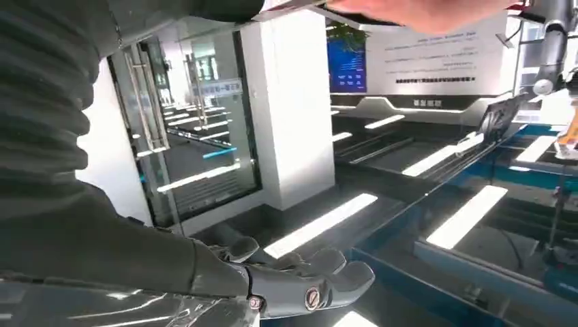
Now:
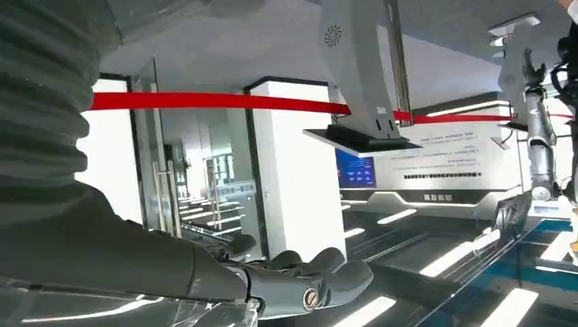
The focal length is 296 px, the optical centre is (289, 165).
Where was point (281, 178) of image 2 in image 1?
[269, 76]
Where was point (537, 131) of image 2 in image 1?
[558, 12]
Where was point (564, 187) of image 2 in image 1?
[568, 79]
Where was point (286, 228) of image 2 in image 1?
[274, 129]
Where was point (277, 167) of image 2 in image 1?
[264, 64]
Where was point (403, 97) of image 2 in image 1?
out of view
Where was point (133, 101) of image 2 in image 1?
out of view
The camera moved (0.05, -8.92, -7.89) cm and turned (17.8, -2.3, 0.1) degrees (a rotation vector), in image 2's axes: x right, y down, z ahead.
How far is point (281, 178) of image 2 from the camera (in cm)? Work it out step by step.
Same point in image 1: (269, 76)
Lens distortion: small
With the camera's turn undone = (269, 76) rotated by (-17.8, 2.3, -0.1) degrees = (282, 171)
Parallax in y = 171 - 178 = -7 px, too small to triangulate
Estimated depth ~ 346.9 cm
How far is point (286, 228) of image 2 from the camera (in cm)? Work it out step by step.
Same point in image 1: (274, 129)
Lens distortion: small
With the camera's turn undone = (274, 129) rotated by (-17.8, 2.3, -0.1) degrees = (286, 222)
Parallax in y = 222 - 228 = -6 px, too small to triangulate
Estimated depth ~ 348.7 cm
